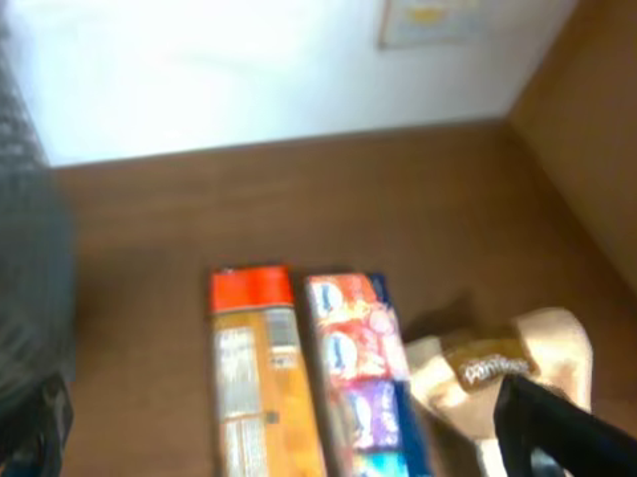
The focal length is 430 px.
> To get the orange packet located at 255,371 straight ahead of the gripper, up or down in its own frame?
Down
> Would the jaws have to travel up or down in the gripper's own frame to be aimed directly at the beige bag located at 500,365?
Down
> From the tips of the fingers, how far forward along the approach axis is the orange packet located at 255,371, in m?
About 0.231 metres
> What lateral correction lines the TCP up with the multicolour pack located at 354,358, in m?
Right: 0.059 metres
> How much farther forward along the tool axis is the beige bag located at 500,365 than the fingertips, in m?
About 0.226 metres
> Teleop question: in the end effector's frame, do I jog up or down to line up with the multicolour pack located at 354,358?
Down
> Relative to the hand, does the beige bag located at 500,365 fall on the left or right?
Right
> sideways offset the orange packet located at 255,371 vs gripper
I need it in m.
Left: 0.027 metres
